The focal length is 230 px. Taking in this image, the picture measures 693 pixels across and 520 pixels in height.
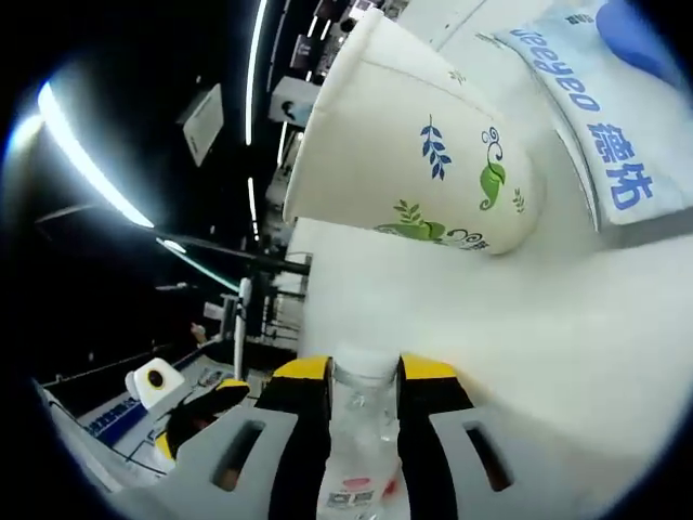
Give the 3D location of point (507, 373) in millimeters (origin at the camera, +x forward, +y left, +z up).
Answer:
(63, -55, -45)

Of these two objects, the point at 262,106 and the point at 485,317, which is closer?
the point at 485,317

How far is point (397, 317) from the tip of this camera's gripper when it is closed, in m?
0.027

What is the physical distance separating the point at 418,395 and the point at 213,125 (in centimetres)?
385.1

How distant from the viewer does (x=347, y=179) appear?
4.8 centimetres

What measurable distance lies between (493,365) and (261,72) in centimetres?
573.9

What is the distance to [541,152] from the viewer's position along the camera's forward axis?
0.215 ft

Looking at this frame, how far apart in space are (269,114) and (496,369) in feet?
19.156

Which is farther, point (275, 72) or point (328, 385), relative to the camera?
point (275, 72)

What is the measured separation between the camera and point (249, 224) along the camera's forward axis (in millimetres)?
4829

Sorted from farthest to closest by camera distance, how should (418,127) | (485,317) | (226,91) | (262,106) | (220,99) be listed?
(262,106) → (226,91) → (220,99) → (485,317) → (418,127)

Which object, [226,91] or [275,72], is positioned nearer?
[226,91]

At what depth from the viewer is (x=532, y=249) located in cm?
6.8

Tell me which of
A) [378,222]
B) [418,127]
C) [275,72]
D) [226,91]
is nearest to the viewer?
[418,127]

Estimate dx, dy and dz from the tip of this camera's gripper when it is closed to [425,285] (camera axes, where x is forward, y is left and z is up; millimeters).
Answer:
(1, -27, 36)

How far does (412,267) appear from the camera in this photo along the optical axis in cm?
14.7

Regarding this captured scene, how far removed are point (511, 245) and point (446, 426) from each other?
0.067 m

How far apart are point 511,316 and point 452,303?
0.036 m

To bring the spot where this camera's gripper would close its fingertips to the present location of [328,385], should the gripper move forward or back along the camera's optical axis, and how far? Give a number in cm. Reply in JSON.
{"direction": "back", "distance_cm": 4.4}

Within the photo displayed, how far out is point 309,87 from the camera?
391.8cm

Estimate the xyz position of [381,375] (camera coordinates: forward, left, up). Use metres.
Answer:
(0.095, -0.010, -0.057)

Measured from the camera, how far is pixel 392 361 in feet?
0.326

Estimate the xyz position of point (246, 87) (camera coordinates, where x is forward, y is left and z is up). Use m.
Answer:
(3.331, 2.302, 3.354)

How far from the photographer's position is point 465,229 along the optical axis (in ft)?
0.206

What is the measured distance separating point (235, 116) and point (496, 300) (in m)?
5.113

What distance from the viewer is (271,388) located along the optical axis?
71mm

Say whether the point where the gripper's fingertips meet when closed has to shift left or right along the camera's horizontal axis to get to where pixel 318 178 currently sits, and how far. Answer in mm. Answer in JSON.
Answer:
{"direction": "left", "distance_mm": 20}
